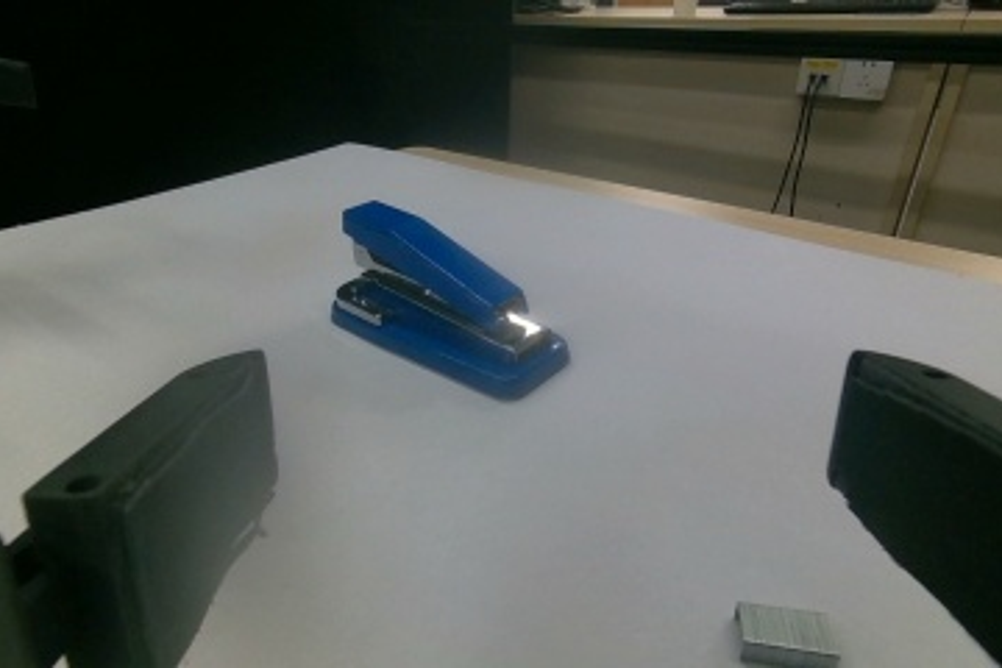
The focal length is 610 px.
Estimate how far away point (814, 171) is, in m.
1.365
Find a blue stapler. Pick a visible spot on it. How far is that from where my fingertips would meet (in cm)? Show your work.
Where the fingertips would meet: pixel (542, 368), depth ≈ 11.2 cm
Blue stapler: pixel (432, 304), depth ≈ 30.1 cm
Forward = object depth - fingertip depth = 30.1 - 11.2 = 18.9 cm
Right of the fingertips ≈ -3.9 cm
Down from the fingertips ≈ -2.1 cm
Total distance = √(forward² + right² + down²) = √(18.9² + (-3.9)² + (-2.1)²) = 19.4 cm
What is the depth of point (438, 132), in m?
1.230
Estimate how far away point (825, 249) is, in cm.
39.8
